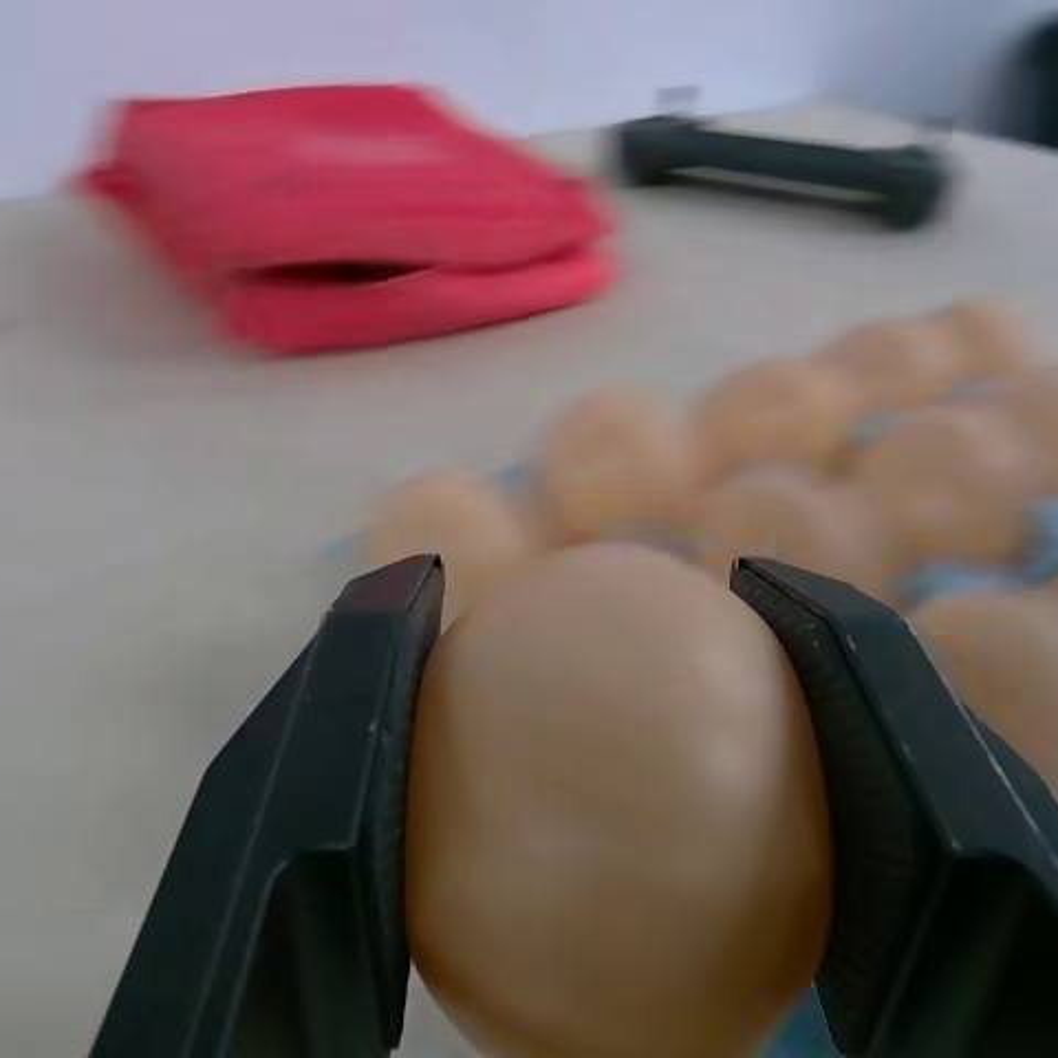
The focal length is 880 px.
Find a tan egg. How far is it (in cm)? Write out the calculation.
Position in the image: (620, 849)
Endpoints: (411, 801), (823, 801)
Size in the image = 823 - 411 = 412 px
Real size ≈ 3.4 cm
Distance from the camera = focal length * real size / size in the image = 880 * 3.4 / 412 = 7.3 cm
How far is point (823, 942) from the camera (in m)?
0.07
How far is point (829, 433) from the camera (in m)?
0.23
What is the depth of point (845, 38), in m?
0.82
